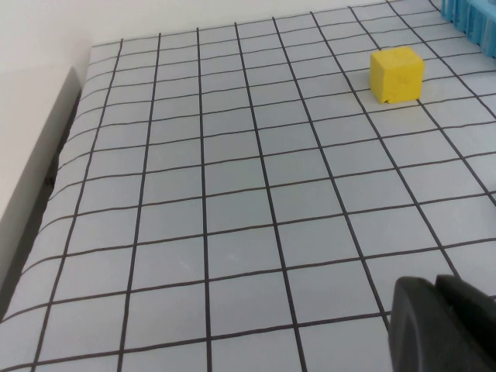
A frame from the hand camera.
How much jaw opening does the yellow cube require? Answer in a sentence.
I'd say 4.6 cm.
